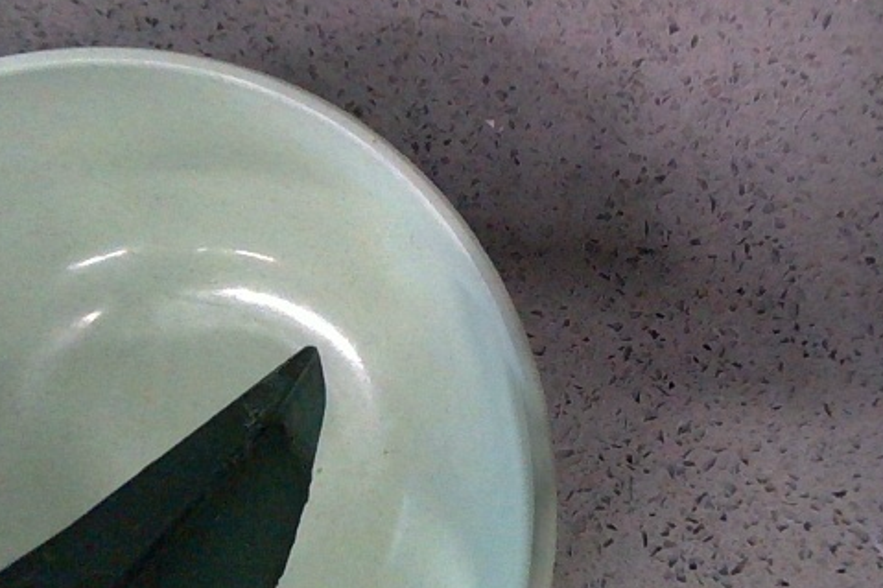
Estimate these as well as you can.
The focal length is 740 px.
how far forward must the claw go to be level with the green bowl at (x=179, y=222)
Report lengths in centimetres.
3.8 centimetres.
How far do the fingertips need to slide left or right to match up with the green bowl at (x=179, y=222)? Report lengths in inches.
3.0 inches left.
